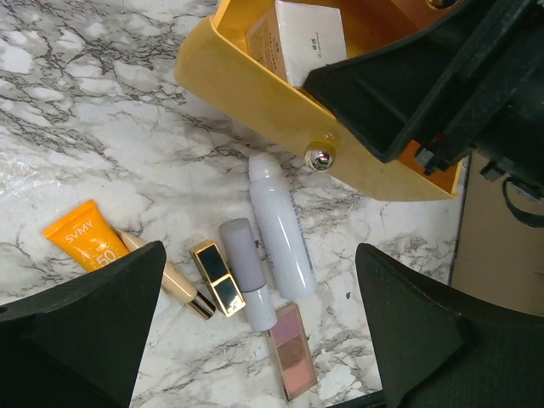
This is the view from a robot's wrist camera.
Which side of the fingers is the pink palette on, and how far over? I need it in inches. That's 1.0 in right.
How far does the arm still need to advance before the fingertips are even with the orange tube at (82, 233)? I need it in inches. About 3.2 in.
what is distance of the beige tube at (176, 284) to the camera
I need it in inches. Close to 12.2 in.
Robot self-check: advance 4 in in gripper direction; still short of the pink palette? Nope
How much do the fingers need to go left or right to get in line with the beige tube at (176, 284)? I need it in inches. From here, 3.3 in left.
